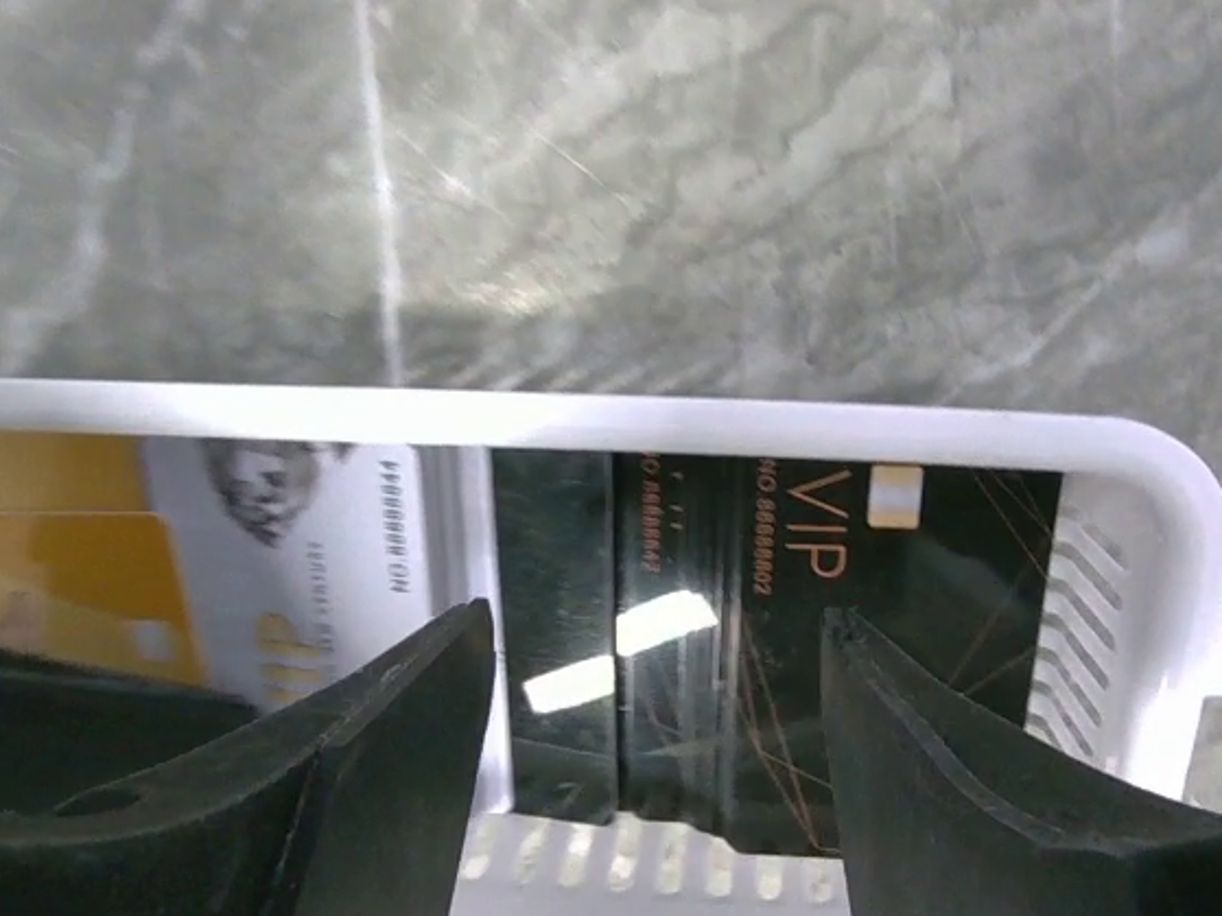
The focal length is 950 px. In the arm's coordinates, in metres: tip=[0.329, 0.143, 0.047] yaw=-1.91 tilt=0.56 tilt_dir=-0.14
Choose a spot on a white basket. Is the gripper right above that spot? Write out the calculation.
White basket: at (632, 906)
Where the gripper would land: (671, 568)
Offset right in the image ≈ -0.005 m
Offset up in the image ≈ -0.062 m
Image right, in the arm's axes = (cos(yaw), sin(yaw)) = (cos(-1.91), sin(-1.91)) = (-0.333, -0.943)
Image up, in the arm's axes = (-sin(yaw), cos(yaw)) = (0.943, -0.333)
Move = offset right × image right + offset up × image up = -0.005 × (-0.333, -0.943) + (-0.062) × (0.943, -0.333) = (-0.057, 0.025) m
Target = tip + move = (0.329, 0.143) + (-0.057, 0.025) = (0.272, 0.168) m
Length of the move = √((-0.057)² + 0.025²) = 0.062 m
Lined up (within 0.02 m)? 0.062 ≥ 0.02, so no
